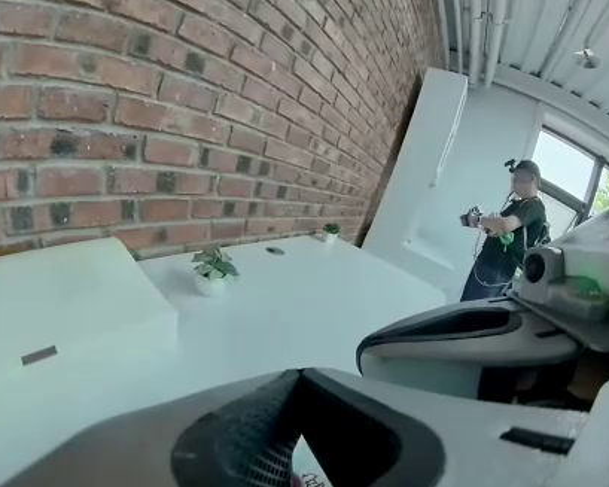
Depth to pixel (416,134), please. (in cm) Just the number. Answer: 127.3
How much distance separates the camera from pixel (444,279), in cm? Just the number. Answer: 131.2
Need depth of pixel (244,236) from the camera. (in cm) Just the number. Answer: 66.0
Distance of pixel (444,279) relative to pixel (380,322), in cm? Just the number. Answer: 109.6
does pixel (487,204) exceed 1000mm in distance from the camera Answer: yes
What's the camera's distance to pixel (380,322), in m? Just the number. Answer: 0.489
